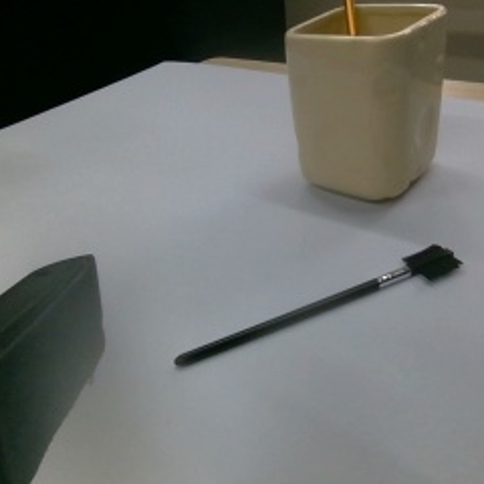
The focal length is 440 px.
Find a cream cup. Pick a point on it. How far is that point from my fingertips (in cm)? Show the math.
Where the fingertips would meet: at (304, 266), depth ≈ 11.2 cm
Cream cup: at (368, 95), depth ≈ 25.4 cm
Ahead = object depth - fingertip depth = 25.4 - 11.2 = 14.2 cm
Right of the fingertips ≈ 4.8 cm
Down from the fingertips ≈ -9.1 cm
Straight-line distance = sqrt(ahead^2 + right^2 + down^2) = sqrt(14.2^2 + 4.8^2 + (-9.1)^2) = 17.5 cm
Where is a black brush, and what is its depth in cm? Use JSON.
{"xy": [317, 305], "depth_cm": 23.4}
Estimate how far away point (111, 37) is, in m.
0.99
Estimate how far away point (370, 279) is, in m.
0.25
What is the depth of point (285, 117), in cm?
45.0
